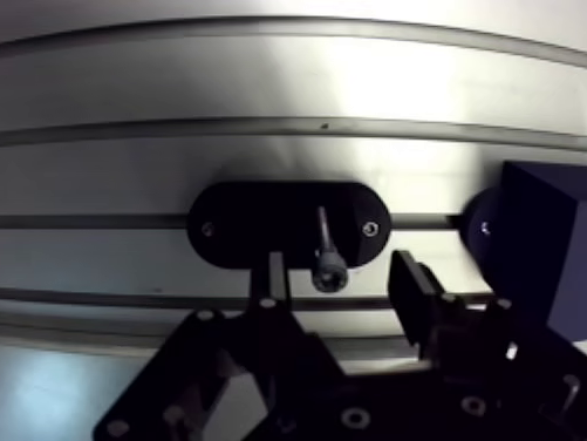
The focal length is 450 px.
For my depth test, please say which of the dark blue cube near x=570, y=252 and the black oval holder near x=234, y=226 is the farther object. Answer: the black oval holder
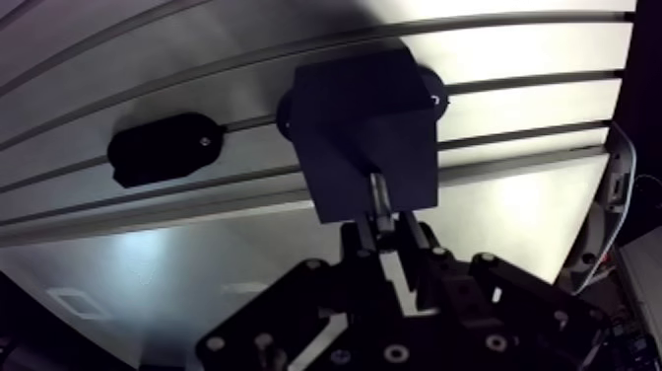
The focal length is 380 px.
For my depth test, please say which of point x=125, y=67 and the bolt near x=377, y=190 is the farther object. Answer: point x=125, y=67
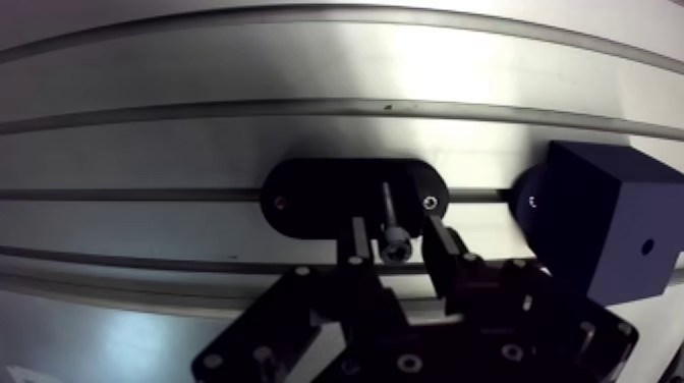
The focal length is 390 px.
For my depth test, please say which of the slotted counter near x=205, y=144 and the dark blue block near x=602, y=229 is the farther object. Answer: the slotted counter
